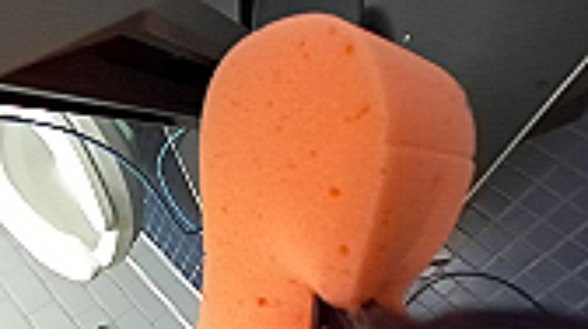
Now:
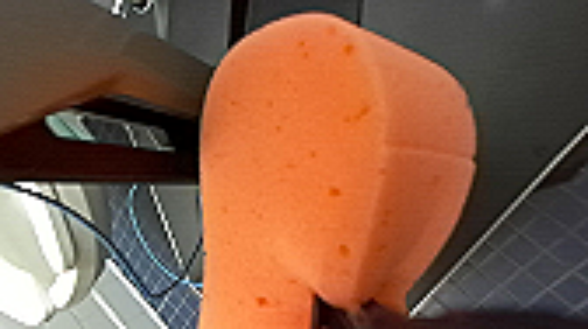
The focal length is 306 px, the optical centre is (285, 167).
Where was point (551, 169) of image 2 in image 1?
[551, 102]
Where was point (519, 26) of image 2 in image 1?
out of view
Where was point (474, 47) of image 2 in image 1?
out of view
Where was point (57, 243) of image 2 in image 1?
[99, 208]
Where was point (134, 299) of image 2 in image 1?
[168, 269]
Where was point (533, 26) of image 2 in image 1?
out of view
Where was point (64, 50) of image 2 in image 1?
out of view
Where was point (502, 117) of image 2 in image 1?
[502, 56]
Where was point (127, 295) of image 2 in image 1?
[161, 266]
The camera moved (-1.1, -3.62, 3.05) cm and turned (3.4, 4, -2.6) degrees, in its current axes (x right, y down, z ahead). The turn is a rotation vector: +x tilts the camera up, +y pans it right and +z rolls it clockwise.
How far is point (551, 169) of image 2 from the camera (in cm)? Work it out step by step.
Same point in image 1: (551, 102)
Lens distortion: small
Without the rotation = (551, 102) rotated by (-3.4, -4, 2.6) degrees = (515, 135)
Shift in x = 515 − 551 = -36 px
Pixels from centre = 515 − 285 = 230 px
Depth = (focal length × move right − pixels from centre × move ahead) / shift = (306 × (-1.1) − 230 × 3.05) / (-36) = (-336.6 − 701.5) / (-36) = -1038.1 / (-36) = 28.8 cm
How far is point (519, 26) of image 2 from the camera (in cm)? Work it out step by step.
Same point in image 1: out of view, so can't triangulate
Depth ≈ 30.2 cm
